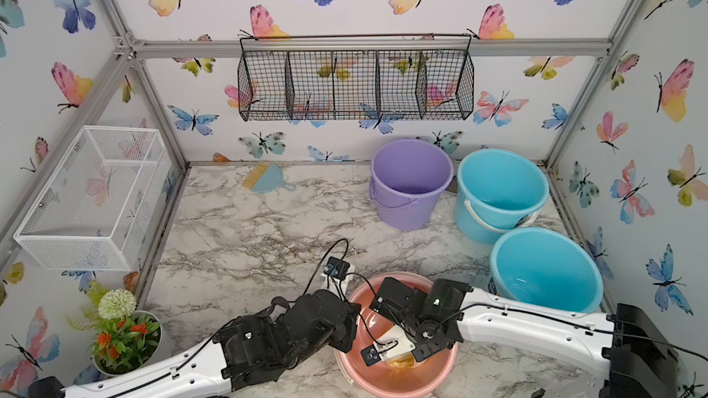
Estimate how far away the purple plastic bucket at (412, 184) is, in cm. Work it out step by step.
Actual size ≈ 25.7 cm
Edges: (409, 230), (414, 138)
Apparent size = √((414 - 409)² + (230 - 138)²) = 92 px
Focal length ≈ 390 px
Distance from the camera = focal length · actual size / apparent size = 390 · 25.7 / 92 = 108.9 cm
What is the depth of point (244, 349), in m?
0.503
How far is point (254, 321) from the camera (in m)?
0.534
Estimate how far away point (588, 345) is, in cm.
44.5
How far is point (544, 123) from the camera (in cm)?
116.3
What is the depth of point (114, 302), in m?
0.758
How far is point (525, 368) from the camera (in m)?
0.844
